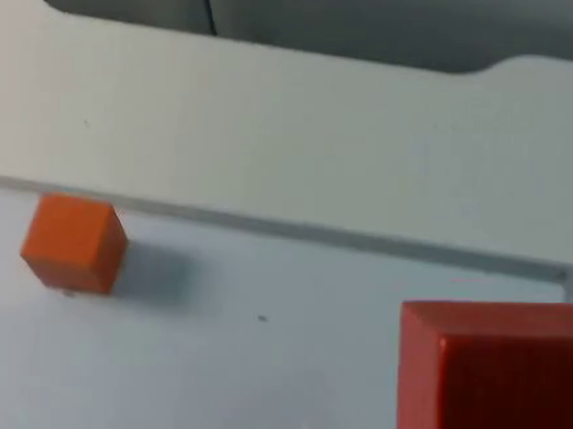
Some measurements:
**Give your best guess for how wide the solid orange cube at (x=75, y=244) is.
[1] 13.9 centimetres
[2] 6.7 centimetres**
2

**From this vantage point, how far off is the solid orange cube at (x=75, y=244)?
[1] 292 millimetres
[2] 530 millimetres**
2

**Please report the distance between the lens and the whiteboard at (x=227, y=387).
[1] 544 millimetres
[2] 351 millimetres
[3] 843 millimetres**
1

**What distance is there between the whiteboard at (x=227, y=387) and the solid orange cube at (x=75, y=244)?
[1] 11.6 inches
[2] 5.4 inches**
2

